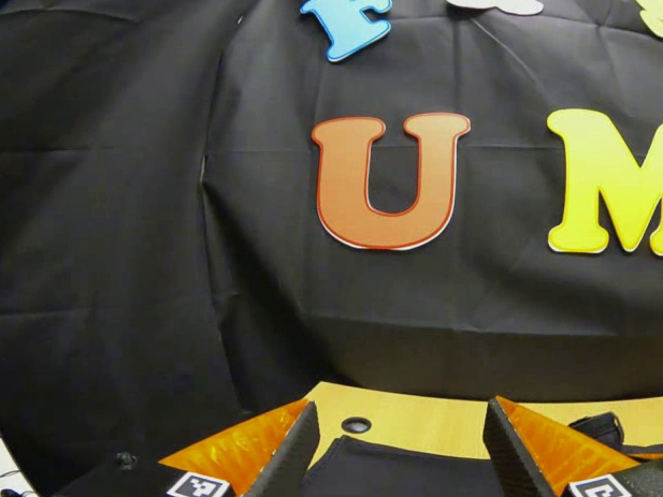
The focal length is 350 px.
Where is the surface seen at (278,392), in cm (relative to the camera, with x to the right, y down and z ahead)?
(-14.6, 39.2, 77.3)

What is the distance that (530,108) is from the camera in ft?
1.611

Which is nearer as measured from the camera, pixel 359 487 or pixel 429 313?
pixel 359 487

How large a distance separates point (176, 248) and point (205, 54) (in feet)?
1.926

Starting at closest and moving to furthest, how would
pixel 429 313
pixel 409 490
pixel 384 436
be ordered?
1. pixel 409 490
2. pixel 384 436
3. pixel 429 313

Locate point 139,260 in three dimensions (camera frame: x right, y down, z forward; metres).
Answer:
(-0.404, 0.019, 0.634)

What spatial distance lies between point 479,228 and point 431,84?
13.26 inches

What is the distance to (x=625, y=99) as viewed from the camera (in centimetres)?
40.1

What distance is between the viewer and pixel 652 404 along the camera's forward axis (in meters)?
0.377

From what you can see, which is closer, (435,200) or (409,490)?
(409,490)

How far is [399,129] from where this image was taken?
1.994 feet

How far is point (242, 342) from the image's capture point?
30.26 inches

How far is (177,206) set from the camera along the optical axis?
72.0 centimetres

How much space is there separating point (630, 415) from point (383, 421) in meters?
0.473

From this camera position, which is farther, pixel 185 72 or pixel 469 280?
pixel 185 72

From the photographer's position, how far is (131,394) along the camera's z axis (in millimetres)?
562

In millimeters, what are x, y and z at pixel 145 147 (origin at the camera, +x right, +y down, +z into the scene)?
(-422, -251, 651)

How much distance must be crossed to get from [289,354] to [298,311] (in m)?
0.134

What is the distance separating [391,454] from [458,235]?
1.409 feet

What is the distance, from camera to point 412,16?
1.932 feet

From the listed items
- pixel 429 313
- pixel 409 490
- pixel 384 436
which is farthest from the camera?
pixel 429 313

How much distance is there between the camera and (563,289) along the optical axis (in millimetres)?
485

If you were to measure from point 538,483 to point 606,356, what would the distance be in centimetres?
61.2
